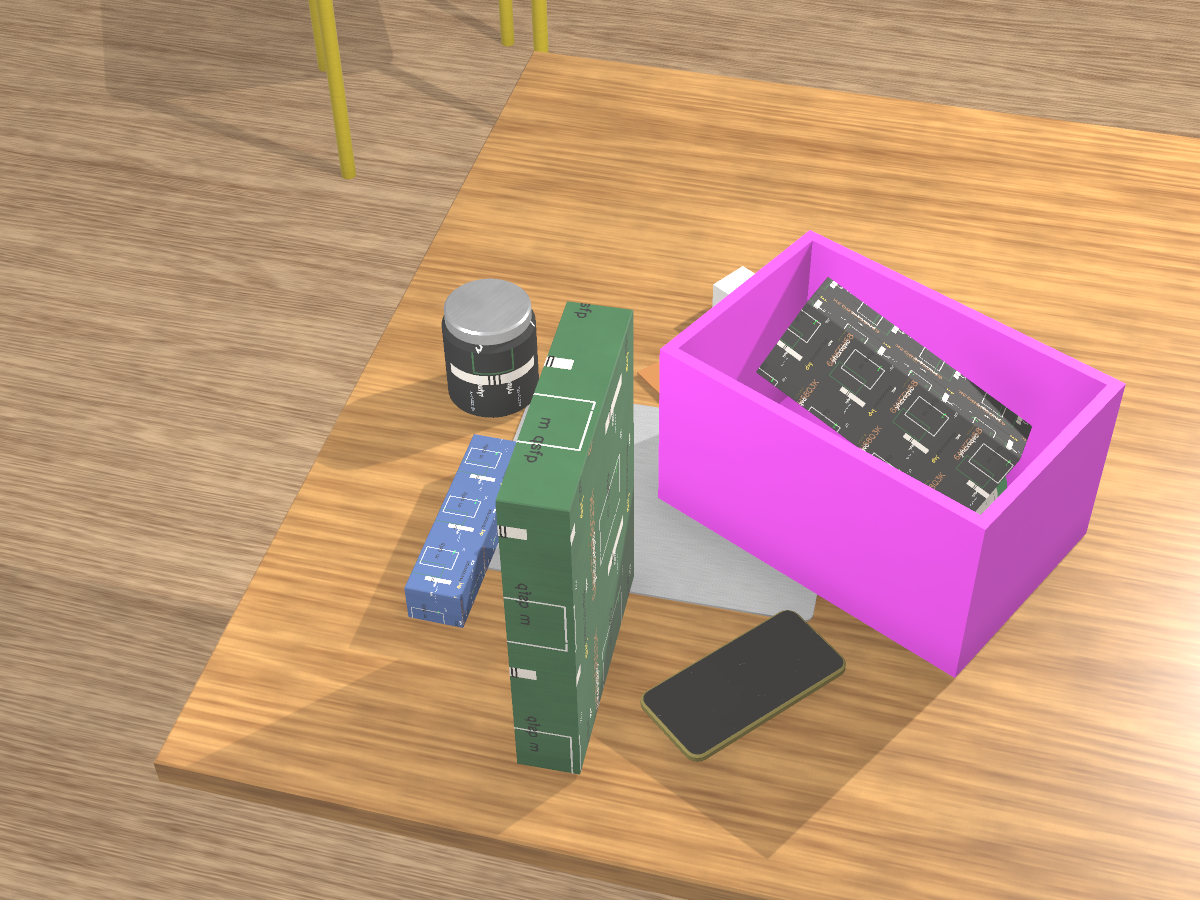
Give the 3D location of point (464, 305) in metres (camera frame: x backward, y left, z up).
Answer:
(-1.538, 0.118, 0.126)

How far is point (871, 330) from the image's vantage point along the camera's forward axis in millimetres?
1380

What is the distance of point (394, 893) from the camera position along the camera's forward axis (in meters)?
2.233

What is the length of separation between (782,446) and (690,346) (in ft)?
0.386

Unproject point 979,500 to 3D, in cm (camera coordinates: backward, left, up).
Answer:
(-136.7, -29.5, -3.9)

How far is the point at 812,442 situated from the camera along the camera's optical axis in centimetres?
132.7

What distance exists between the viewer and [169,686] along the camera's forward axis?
8.115ft

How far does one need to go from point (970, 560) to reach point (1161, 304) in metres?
0.535

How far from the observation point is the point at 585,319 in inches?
48.80

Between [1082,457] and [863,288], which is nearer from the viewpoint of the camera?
[1082,457]

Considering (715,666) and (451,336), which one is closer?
(715,666)

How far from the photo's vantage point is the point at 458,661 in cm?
139.1

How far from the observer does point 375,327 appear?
3.015m

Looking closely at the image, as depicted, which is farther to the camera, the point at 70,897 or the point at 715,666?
the point at 70,897

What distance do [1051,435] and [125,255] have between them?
7.065 ft

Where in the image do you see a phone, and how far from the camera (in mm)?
(742, 685), 1357 mm

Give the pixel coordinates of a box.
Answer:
[569,534]

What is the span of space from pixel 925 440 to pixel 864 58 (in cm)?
237.8

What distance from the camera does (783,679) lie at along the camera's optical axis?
4.463 feet
